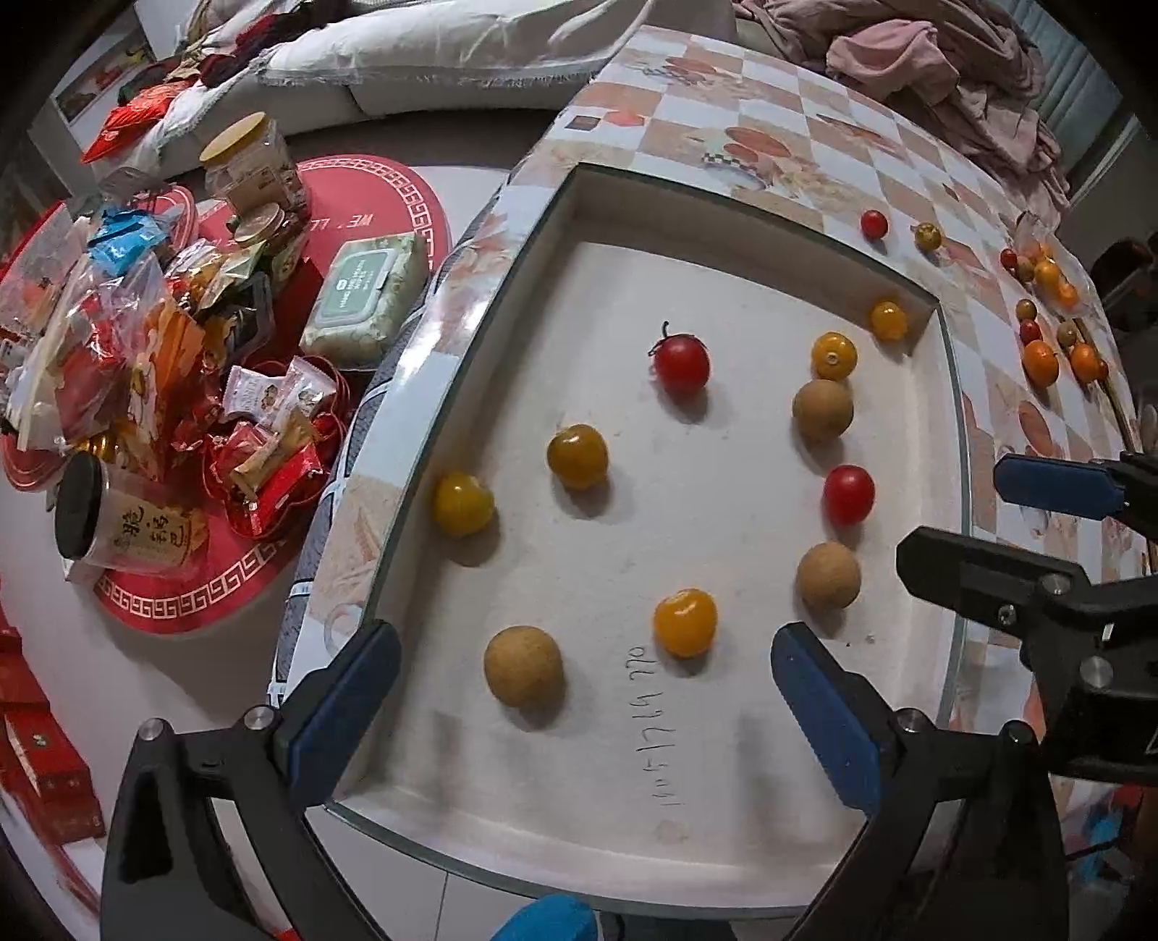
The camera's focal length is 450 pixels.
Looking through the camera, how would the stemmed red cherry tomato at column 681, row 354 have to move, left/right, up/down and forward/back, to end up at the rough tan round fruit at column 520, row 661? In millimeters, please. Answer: 56 to the left, 103 down, 35 back
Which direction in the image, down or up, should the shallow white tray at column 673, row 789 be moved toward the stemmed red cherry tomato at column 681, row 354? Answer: up
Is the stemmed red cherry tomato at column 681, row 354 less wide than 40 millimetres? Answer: Yes
